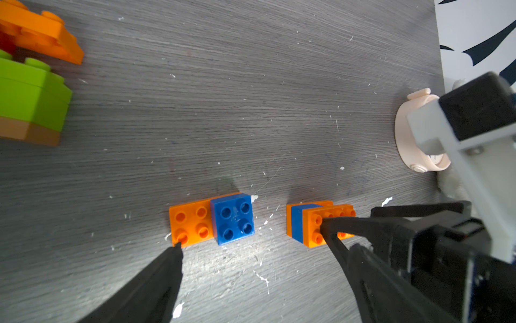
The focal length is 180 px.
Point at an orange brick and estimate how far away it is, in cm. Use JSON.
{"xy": [314, 216], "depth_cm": 16.7}
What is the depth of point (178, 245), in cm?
11.7
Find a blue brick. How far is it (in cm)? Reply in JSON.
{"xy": [232, 209], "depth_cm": 14.4}
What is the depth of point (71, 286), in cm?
12.2
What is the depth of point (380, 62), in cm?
31.7
